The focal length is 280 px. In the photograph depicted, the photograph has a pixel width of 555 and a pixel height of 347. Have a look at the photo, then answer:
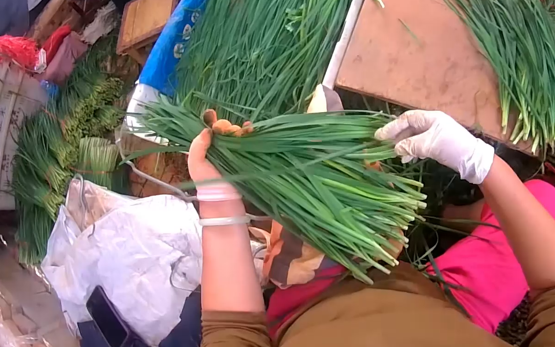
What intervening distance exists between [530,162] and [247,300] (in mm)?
661

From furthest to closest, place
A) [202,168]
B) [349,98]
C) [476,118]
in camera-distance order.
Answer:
[349,98]
[476,118]
[202,168]

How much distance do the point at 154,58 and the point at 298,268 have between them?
0.586 metres

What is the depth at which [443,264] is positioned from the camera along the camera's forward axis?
1.456 feet

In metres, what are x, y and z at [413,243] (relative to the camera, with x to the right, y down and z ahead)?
(0.291, 0.152, 0.546)

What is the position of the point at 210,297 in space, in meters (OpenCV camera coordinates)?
(-0.094, 0.165, 0.350)

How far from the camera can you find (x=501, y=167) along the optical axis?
0.243m

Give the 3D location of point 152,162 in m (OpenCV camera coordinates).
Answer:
(-0.460, -0.041, 0.964)

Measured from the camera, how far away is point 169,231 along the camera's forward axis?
0.526m

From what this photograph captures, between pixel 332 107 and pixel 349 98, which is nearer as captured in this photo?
pixel 332 107

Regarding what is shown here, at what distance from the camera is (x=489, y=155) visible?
0.250 metres

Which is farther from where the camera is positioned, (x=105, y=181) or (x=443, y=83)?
(x=105, y=181)

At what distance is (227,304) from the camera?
34.3 cm

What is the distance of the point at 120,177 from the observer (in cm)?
91.9

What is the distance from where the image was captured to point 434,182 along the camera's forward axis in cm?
66.2

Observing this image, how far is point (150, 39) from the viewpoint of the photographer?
76.0cm

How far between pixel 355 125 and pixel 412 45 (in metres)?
0.249

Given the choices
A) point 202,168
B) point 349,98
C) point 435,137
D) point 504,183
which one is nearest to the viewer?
point 504,183

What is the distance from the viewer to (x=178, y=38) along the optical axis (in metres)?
0.655

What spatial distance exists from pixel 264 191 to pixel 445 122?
239 millimetres

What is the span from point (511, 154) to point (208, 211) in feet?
2.296

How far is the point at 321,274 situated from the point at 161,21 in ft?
2.763

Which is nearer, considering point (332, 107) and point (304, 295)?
point (304, 295)
